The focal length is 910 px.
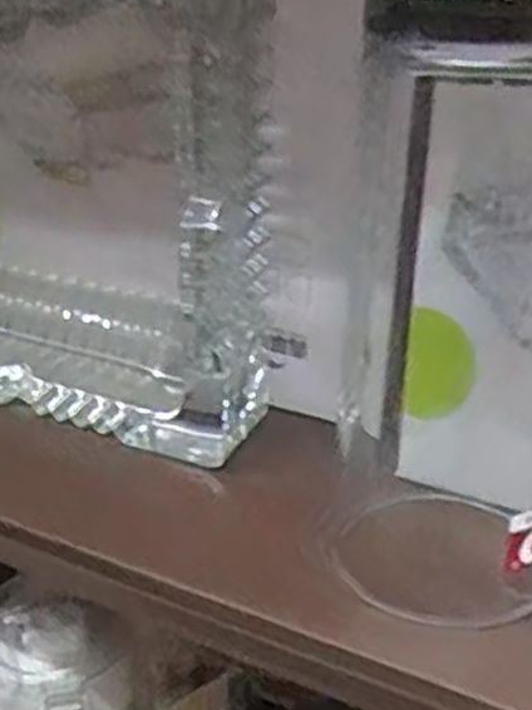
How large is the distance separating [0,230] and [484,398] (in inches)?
8.24

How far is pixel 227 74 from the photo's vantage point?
10.66 inches

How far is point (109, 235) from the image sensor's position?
35.3 cm

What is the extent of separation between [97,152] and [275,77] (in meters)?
0.09

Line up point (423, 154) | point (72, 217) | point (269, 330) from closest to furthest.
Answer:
1. point (423, 154)
2. point (269, 330)
3. point (72, 217)

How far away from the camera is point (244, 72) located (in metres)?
0.27

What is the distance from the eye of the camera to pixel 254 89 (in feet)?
0.91

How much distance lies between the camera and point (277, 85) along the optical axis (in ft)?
0.93

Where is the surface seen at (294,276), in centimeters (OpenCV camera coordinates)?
(0.9, -2.7, 31.4)

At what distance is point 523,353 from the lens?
26.1 centimetres

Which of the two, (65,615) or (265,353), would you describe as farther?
(65,615)

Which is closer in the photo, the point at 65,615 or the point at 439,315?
the point at 439,315

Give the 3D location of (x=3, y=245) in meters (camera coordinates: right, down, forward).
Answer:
(-0.108, -0.045, 0.372)

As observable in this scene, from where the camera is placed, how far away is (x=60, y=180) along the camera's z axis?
356 mm

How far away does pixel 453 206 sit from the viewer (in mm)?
252

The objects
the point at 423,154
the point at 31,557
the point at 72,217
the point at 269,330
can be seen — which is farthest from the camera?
the point at 72,217

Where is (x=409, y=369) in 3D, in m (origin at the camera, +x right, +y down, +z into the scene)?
(0.043, 0.004, 0.278)

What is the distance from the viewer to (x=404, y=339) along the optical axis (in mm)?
276

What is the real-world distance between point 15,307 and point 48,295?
17mm

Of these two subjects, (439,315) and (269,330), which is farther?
(269,330)

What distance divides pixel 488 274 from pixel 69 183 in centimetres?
17.5

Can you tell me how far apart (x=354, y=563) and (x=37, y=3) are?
0.709 ft

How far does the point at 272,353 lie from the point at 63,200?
109 mm
